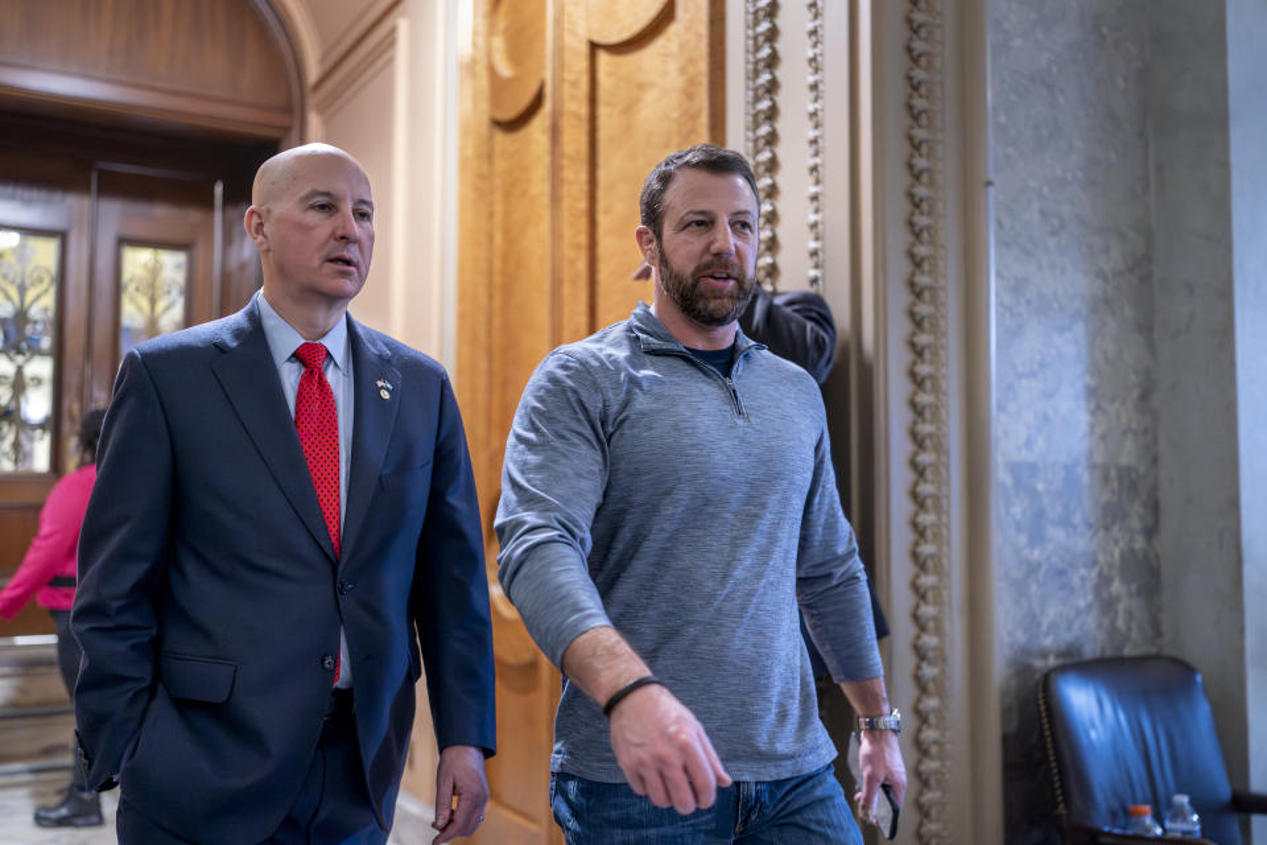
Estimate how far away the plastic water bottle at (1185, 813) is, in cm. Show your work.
Edges: (1183, 793), (1183, 837)
Physical size: about 9.7 cm
Size in pixels = 837 - 793 = 44 px
Focal length: about 1130 px
Distance from the camera = focal length * physical size / size in pixels = 1130 * 9.7 / 44 = 249.1 cm
